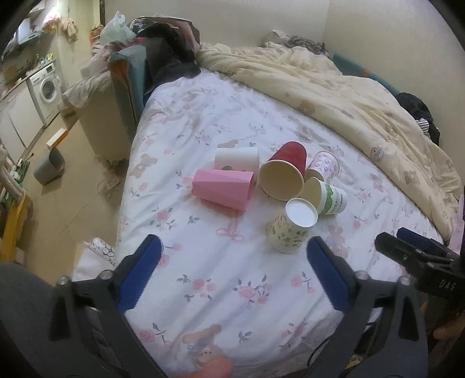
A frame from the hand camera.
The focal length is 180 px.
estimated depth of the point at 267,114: 54.0 centimeters
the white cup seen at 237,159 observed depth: 32.1 centimeters
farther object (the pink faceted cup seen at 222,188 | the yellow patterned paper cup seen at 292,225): the pink faceted cup
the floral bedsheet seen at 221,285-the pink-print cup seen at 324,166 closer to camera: the floral bedsheet
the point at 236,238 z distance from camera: 27.9 centimeters
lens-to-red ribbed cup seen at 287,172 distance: 29.9 centimeters
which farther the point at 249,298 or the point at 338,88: the point at 338,88
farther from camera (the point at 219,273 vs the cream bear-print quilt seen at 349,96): the cream bear-print quilt seen at 349,96
